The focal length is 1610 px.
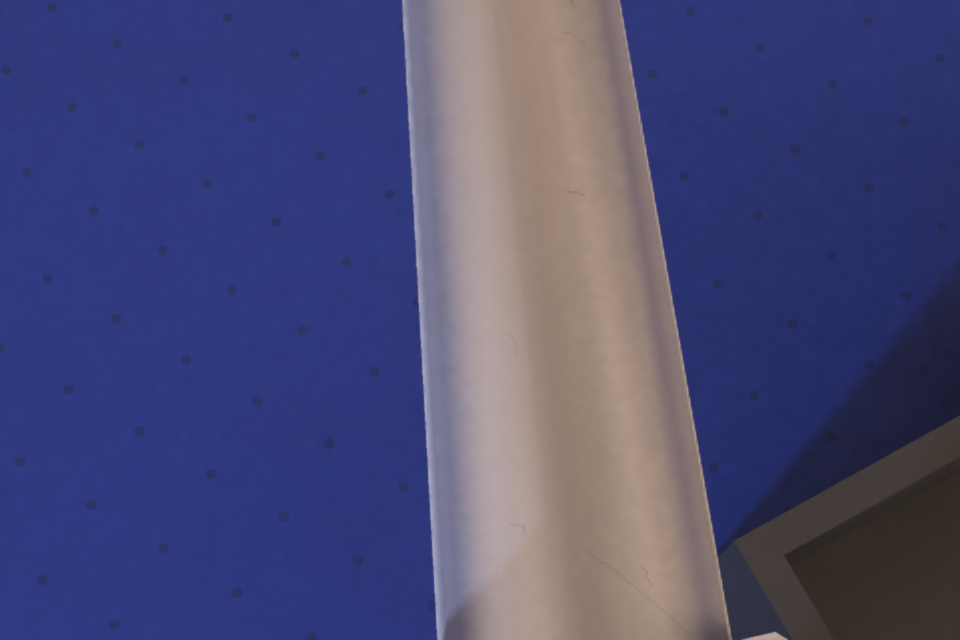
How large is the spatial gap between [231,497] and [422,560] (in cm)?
9.7

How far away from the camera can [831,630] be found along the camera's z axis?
75.1cm

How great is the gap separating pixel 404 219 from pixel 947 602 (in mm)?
321

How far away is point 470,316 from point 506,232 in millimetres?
17

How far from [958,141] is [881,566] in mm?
224

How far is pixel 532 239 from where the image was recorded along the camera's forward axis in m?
0.271

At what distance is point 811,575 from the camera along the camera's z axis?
0.758m

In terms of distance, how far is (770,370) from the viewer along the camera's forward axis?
78.9 centimetres

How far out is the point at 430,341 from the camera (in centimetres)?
27.6

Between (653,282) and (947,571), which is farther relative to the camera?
(947,571)

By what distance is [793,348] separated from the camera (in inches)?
31.18

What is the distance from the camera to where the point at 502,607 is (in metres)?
0.234

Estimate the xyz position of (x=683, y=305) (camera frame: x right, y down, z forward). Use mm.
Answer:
(101, -7, 799)

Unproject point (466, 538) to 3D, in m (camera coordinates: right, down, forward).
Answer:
(-0.002, 0.033, 0.246)

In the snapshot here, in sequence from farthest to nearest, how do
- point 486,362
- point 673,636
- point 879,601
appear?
point 879,601
point 486,362
point 673,636

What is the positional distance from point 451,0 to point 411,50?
1.4cm

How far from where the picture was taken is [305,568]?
763 millimetres

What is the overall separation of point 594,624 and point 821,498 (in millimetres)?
389

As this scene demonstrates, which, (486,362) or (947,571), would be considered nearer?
(486,362)

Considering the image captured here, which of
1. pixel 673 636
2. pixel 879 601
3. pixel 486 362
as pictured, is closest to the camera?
pixel 673 636

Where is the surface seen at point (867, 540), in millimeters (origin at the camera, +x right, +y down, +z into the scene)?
(184, 105, 762)

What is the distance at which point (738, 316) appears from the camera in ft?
2.614
